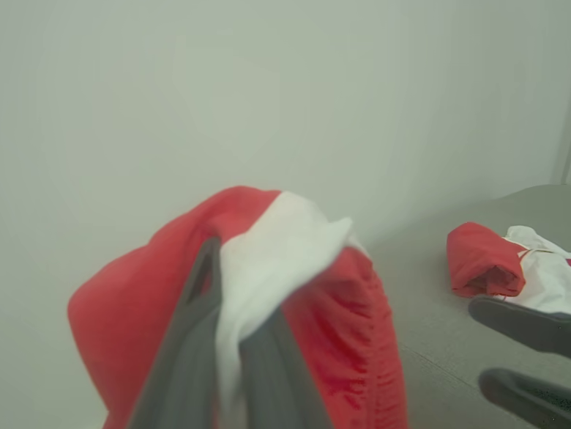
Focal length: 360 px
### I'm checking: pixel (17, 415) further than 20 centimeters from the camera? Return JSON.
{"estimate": true}

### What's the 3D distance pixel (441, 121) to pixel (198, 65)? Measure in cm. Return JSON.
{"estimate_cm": 69.7}

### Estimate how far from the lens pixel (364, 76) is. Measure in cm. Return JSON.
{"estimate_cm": 76.1}

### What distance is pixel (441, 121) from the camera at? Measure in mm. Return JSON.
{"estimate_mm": 987}

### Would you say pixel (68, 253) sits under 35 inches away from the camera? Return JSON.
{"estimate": true}

